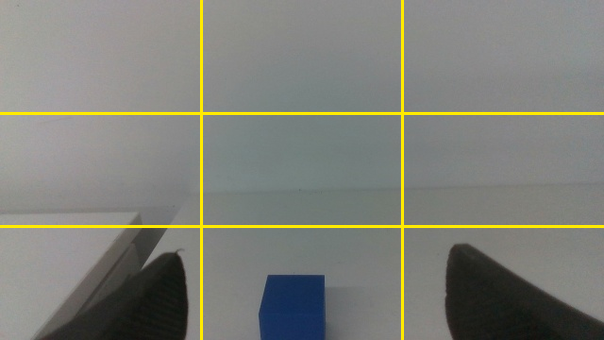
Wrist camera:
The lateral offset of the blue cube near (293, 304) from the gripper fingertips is one centimetre to the left.
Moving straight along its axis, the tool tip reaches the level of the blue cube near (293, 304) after eighteen centimetres.
